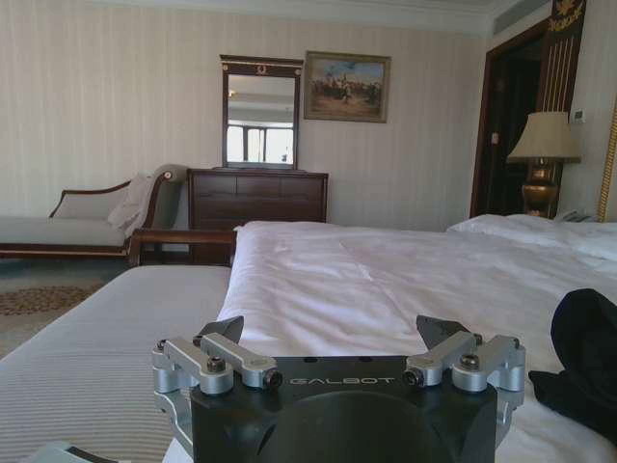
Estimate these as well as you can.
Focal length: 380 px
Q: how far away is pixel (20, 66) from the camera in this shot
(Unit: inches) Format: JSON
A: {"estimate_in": 128.2}
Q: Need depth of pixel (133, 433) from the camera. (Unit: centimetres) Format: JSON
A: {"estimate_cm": 57.3}
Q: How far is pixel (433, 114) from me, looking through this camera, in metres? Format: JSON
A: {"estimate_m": 3.727}
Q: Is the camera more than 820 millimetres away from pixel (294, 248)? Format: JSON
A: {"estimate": true}
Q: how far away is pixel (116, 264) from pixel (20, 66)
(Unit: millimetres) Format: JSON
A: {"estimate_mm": 1916}
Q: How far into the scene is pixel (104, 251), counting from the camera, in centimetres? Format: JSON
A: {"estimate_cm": 287.9}
